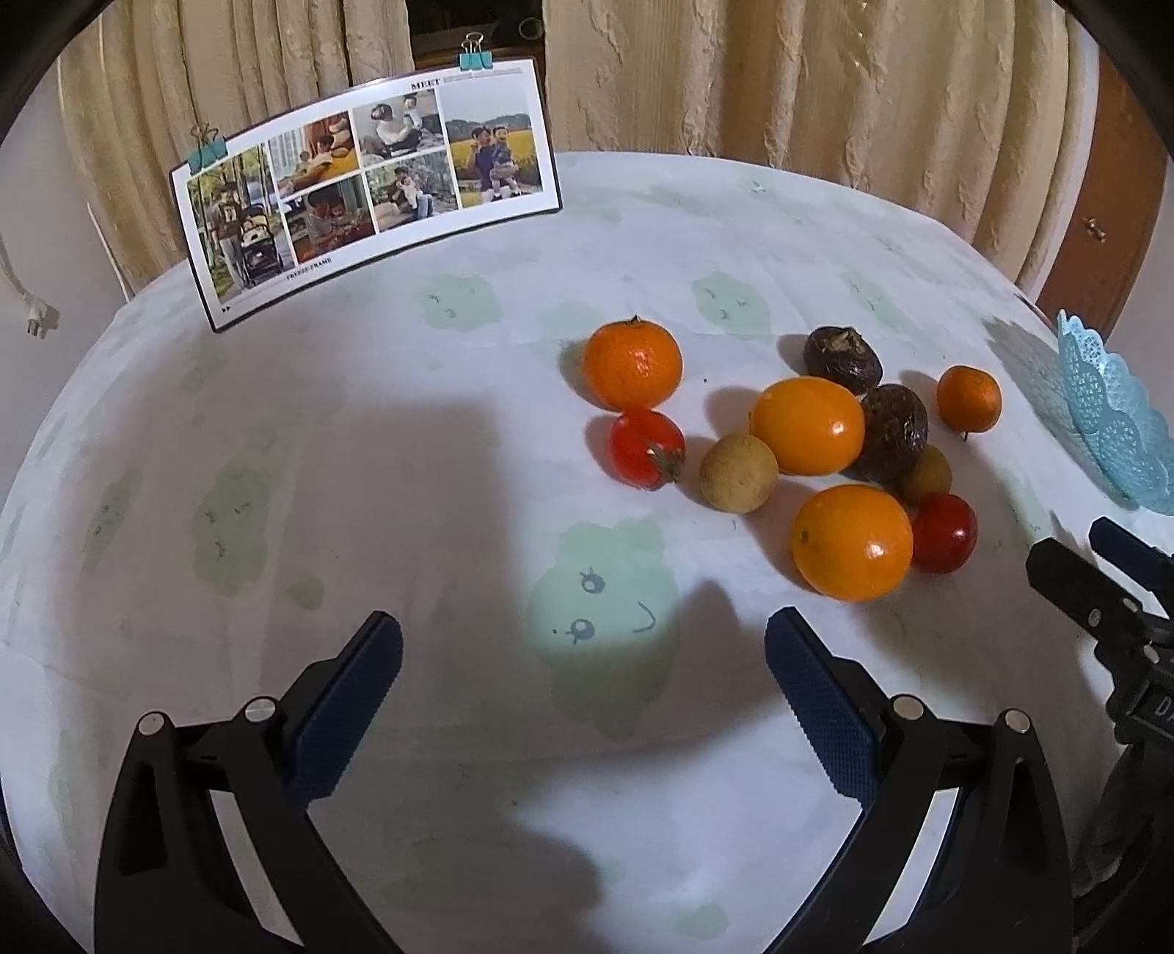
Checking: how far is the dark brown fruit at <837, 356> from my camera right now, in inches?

7.1 in

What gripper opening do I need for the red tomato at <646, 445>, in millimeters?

25 mm

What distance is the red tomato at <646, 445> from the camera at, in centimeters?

14.3 cm

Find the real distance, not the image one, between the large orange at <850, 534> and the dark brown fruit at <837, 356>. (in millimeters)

107 mm

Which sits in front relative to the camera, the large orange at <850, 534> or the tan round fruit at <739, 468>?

the large orange

